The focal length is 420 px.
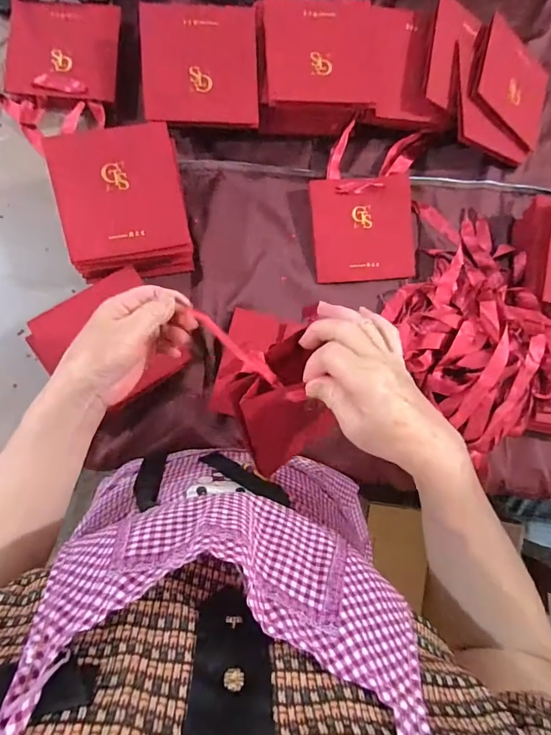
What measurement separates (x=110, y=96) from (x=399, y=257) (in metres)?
0.449

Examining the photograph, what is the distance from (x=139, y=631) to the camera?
212mm

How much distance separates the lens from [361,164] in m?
0.614

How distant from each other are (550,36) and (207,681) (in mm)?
948

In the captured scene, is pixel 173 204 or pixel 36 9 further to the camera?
pixel 36 9

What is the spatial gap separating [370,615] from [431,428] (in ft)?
0.431

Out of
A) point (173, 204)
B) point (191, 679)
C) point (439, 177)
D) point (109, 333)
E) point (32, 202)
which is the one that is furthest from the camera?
point (439, 177)

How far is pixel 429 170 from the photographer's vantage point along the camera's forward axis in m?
0.628

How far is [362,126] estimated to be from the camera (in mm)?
590

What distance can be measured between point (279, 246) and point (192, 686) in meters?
0.506

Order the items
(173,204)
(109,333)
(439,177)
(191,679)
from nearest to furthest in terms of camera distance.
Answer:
(191,679) → (109,333) → (173,204) → (439,177)

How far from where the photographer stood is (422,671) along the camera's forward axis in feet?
0.772

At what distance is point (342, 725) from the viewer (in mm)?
193

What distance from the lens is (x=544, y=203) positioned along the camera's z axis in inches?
21.97

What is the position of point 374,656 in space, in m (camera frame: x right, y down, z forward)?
(0.052, 0.154, 0.225)

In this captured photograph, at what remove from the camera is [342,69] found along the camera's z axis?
54.5 centimetres

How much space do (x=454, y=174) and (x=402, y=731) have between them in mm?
665

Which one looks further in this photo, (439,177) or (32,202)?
(439,177)

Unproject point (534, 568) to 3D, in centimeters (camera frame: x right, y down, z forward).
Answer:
(65.8, 51.1, 107.3)

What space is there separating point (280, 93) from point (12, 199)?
38.0 centimetres

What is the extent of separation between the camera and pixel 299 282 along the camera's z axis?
58.4 cm

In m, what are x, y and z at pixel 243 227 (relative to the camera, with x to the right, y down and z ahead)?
(-0.045, -0.195, 0.586)
